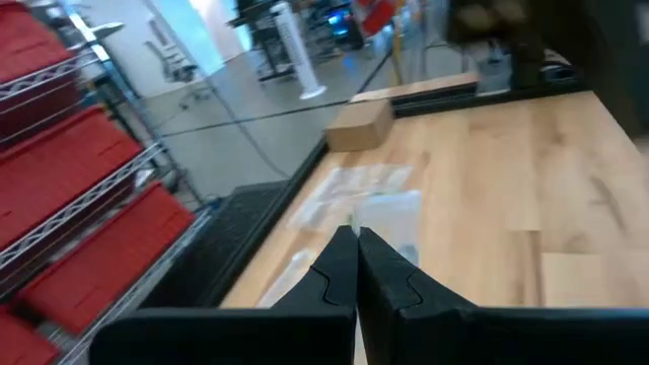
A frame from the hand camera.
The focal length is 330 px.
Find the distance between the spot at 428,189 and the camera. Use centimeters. 46.9 cm
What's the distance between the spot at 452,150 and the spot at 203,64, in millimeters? 4763 mm
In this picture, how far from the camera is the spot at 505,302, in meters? 0.299 m
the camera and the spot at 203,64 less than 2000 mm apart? no
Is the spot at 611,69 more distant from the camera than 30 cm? no
